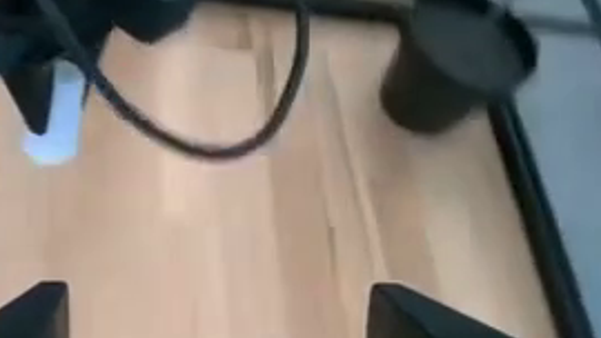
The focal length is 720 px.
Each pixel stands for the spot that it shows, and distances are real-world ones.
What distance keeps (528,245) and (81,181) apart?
40.7cm

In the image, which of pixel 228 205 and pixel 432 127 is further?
pixel 432 127

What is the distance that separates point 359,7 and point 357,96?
0.11 metres

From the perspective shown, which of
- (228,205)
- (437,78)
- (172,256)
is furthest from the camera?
(437,78)

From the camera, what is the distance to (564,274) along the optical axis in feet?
2.24

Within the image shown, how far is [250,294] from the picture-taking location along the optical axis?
57.2cm

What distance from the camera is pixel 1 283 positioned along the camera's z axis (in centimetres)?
49.9

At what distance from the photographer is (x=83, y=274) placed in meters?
0.53

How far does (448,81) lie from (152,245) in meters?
0.29

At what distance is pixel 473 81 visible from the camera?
65.7cm

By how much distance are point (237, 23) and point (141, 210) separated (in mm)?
244

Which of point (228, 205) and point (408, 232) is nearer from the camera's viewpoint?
point (228, 205)

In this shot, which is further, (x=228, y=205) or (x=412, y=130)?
(x=412, y=130)

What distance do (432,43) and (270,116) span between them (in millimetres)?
154

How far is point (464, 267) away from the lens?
66.4 centimetres

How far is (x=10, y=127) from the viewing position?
57.0 centimetres

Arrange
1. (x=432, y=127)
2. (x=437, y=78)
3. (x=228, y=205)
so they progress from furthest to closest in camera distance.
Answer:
1. (x=432, y=127)
2. (x=437, y=78)
3. (x=228, y=205)

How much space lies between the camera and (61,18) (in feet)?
1.11

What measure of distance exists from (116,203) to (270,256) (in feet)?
0.44

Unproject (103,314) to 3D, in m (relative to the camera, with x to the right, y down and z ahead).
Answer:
(-0.146, 0.109, 0.516)

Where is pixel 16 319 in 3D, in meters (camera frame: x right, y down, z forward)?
(-0.036, 0.019, 0.085)

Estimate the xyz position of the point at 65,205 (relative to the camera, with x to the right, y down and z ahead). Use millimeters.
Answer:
(-187, 29, 552)

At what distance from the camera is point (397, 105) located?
713 mm
